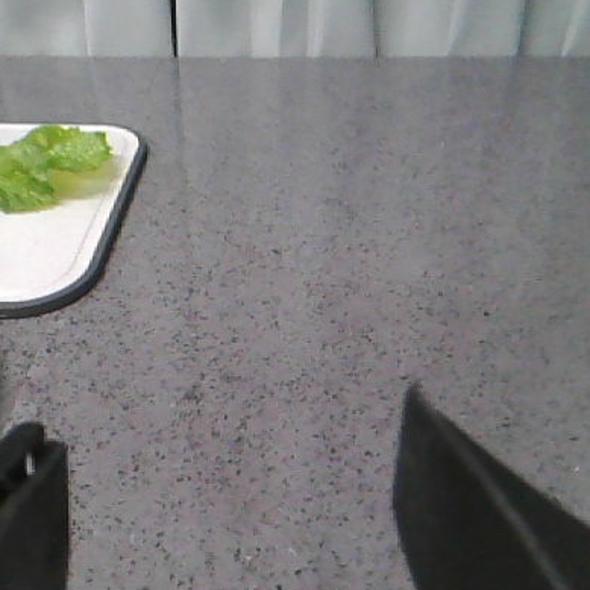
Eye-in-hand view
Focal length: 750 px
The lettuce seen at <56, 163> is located 423 millimeters from the end effector's fingertips.
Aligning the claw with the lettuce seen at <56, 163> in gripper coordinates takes 112 millimeters left and 42 millimeters down.
